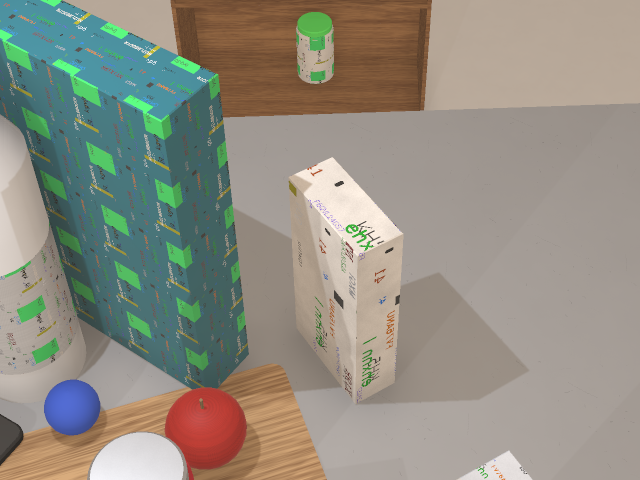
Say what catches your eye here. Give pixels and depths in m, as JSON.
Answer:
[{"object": "box", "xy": [130, 184], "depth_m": 0.735}]

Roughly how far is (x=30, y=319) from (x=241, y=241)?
0.781ft

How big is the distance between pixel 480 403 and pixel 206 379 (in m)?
0.218

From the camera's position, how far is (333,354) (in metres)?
0.876

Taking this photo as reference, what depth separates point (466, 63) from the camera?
261.8 centimetres

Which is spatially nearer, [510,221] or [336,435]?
[336,435]

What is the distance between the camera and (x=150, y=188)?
0.721m

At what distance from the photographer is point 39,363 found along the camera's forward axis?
0.855m

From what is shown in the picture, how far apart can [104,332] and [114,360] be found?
0.092 ft

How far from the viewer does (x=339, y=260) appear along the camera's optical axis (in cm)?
77.8

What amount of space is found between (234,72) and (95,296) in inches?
69.38

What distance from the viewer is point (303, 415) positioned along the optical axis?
87.5cm

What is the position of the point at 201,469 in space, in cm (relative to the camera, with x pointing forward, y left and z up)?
(82.4, 8.8, -17.1)

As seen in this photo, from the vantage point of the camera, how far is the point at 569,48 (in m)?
2.649

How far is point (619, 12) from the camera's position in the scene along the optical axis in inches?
107.82

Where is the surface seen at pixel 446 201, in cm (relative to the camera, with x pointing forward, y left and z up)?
(102.8, -11.8, 3.6)

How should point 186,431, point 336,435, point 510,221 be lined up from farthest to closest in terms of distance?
1. point 510,221
2. point 336,435
3. point 186,431

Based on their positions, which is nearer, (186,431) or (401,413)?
(186,431)
